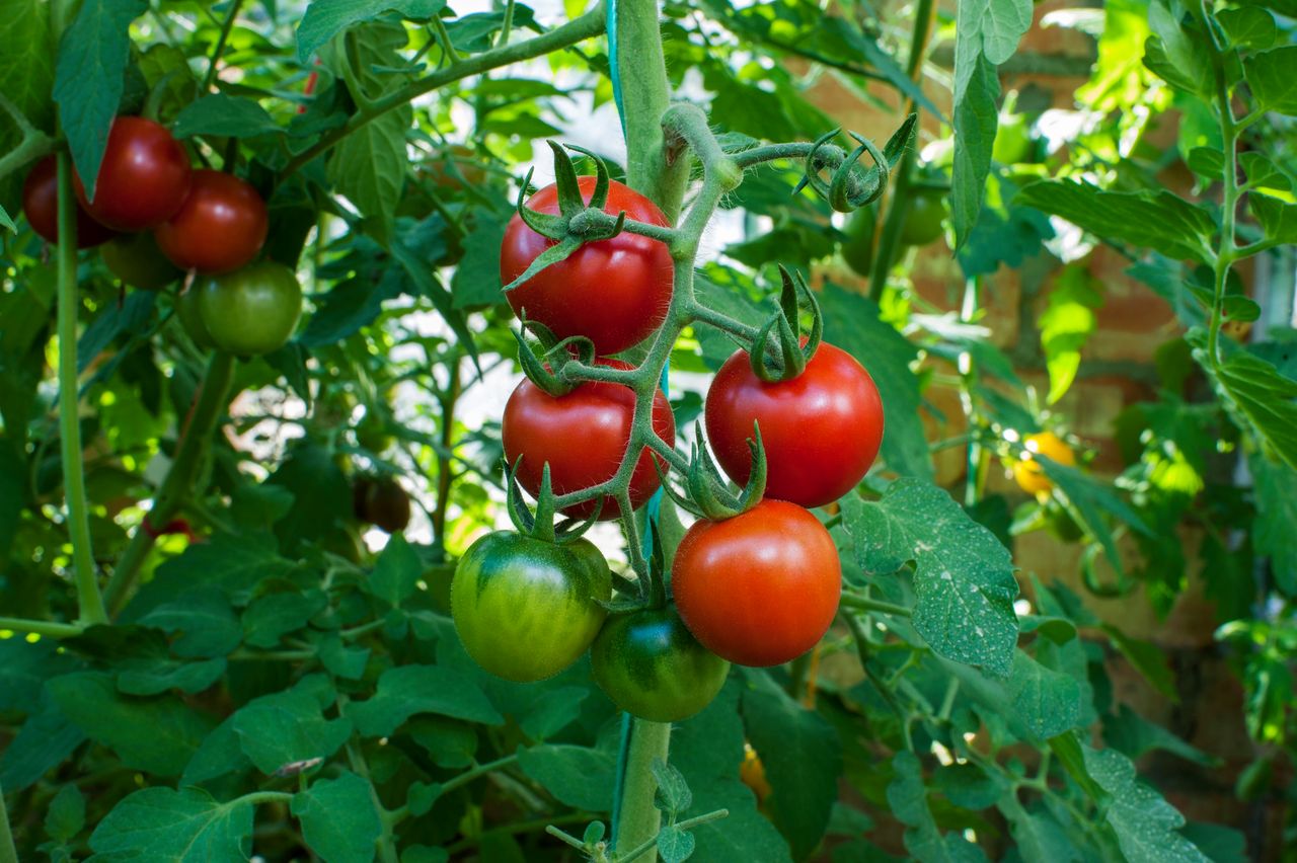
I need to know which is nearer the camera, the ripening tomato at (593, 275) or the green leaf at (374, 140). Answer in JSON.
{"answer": "ripening tomato"}
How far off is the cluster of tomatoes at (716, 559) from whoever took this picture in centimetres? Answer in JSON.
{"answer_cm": 46}
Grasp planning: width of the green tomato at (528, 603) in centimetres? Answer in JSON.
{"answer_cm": 5}
